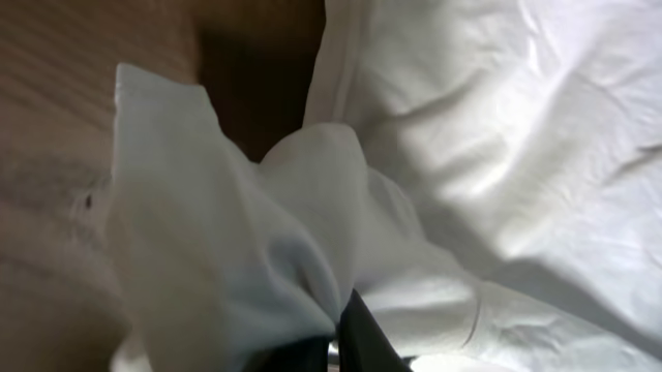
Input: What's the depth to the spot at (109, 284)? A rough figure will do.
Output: 0.18m.
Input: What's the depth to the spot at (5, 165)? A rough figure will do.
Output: 0.15m.
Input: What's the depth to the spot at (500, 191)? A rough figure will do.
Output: 0.19m.
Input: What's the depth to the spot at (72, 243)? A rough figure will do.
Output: 0.17m.
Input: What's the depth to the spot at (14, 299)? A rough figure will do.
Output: 0.17m.
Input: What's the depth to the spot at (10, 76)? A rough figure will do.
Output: 0.15m.
